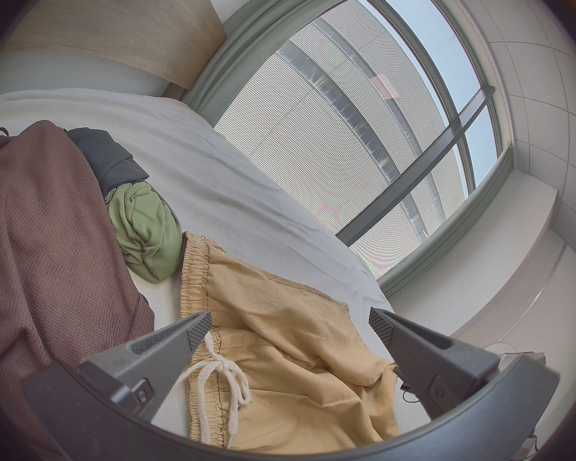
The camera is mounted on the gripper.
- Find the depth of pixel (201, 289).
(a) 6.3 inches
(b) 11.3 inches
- (a)
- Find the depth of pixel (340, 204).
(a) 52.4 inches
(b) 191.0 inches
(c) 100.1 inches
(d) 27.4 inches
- (a)
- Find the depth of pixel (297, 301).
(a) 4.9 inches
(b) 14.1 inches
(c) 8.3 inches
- (c)
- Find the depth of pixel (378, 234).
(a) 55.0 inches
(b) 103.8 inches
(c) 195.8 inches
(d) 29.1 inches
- (a)
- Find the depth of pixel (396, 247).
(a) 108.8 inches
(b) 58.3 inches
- (b)
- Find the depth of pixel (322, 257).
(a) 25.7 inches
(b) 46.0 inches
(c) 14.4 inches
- (a)
